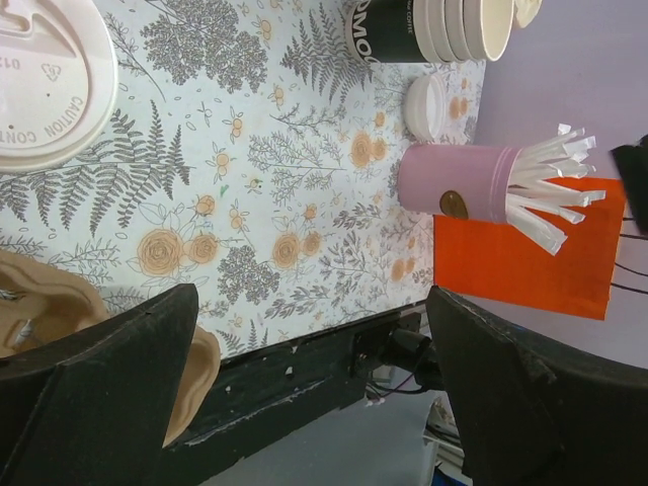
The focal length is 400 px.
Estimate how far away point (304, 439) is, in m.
0.534
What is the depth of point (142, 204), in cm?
31.0
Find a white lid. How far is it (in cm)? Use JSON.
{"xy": [57, 60], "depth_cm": 15.8}
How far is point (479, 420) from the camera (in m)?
0.102
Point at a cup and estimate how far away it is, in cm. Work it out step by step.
Location: (458, 181)
Opposite edges: (399, 172), (508, 185)
Size in pixels = sqrt((508 - 399)^2 + (185 - 172)^2) = 110 px
Real size: about 15.2 cm
Distance from the camera = focal length * real size / size in pixels = 400 * 15.2 / 110 = 55.3 cm
